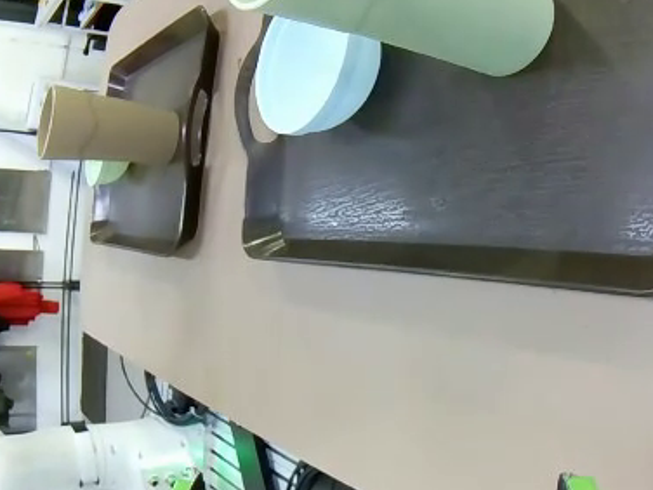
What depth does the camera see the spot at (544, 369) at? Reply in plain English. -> In this image, the depth of the spot at (544, 369) is roughly 31.1 cm.
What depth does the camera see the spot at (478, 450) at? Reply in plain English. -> In this image, the depth of the spot at (478, 450) is roughly 34.2 cm.
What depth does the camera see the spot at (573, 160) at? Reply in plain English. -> In this image, the depth of the spot at (573, 160) is roughly 30.2 cm.
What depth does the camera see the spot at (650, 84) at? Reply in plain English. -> In this image, the depth of the spot at (650, 84) is roughly 26.8 cm.
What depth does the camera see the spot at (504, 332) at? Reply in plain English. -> In this image, the depth of the spot at (504, 332) is roughly 33.4 cm.
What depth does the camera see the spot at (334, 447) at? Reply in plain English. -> In this image, the depth of the spot at (334, 447) is roughly 45.0 cm.
